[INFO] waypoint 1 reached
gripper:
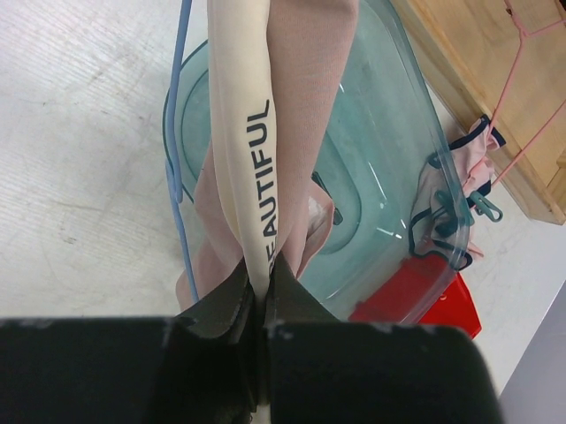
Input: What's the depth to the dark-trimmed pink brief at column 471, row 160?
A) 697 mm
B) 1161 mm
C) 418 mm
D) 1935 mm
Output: C
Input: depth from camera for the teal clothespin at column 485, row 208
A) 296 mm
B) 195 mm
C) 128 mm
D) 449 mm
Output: D
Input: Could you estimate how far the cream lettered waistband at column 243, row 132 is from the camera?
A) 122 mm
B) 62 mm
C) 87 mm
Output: C
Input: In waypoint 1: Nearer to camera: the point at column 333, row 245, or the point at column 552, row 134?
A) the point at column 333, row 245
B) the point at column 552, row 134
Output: A
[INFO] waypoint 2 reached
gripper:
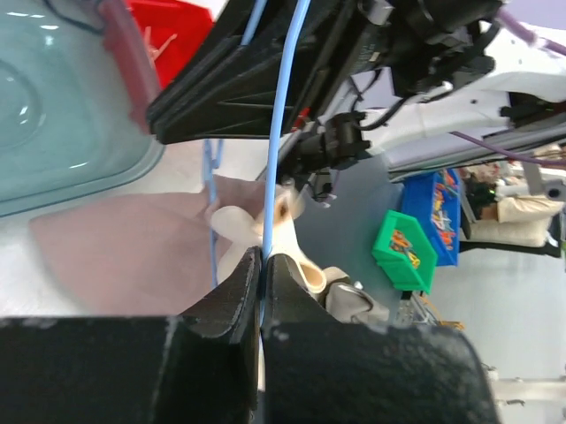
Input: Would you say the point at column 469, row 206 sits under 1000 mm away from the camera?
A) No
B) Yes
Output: A
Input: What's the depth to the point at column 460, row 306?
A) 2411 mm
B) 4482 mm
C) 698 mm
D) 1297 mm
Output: A
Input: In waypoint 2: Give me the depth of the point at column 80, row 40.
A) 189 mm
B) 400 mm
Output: B
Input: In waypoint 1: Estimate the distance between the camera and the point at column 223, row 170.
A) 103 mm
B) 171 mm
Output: A
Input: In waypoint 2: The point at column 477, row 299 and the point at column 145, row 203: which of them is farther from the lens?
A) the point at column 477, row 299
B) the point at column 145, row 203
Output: A
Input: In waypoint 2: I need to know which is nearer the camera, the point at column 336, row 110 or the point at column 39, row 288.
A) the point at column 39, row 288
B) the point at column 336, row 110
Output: A
